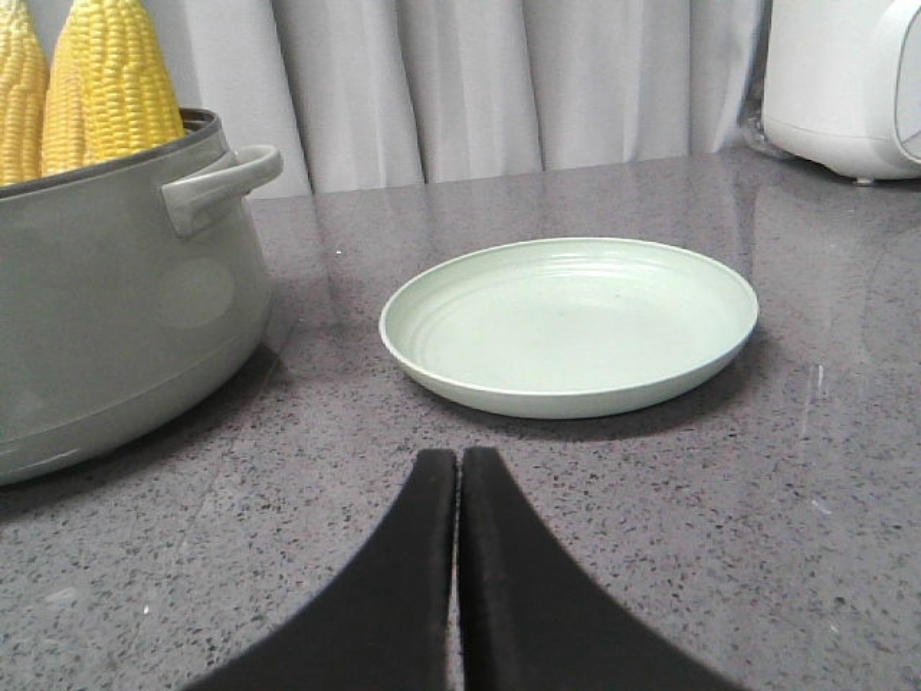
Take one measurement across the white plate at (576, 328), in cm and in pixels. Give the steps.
Physical span: about 18.5 cm
Opposite edges: (380, 328), (751, 328)
Span in pixels = 751 - 380 = 371 px
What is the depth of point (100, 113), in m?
0.36
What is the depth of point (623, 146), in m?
0.76
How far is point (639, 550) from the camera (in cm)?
25.4
